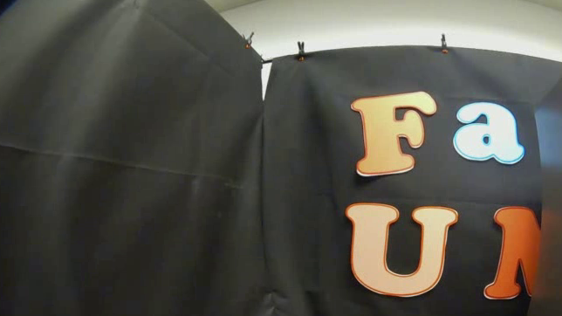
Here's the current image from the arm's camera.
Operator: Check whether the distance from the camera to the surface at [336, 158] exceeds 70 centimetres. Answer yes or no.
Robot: Yes.
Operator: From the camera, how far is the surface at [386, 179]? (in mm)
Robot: 802
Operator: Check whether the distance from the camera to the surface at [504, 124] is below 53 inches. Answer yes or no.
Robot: Yes.
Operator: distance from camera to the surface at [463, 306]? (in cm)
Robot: 56
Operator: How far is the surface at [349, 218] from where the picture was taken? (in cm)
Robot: 82
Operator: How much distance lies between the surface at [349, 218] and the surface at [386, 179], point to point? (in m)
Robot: 0.18
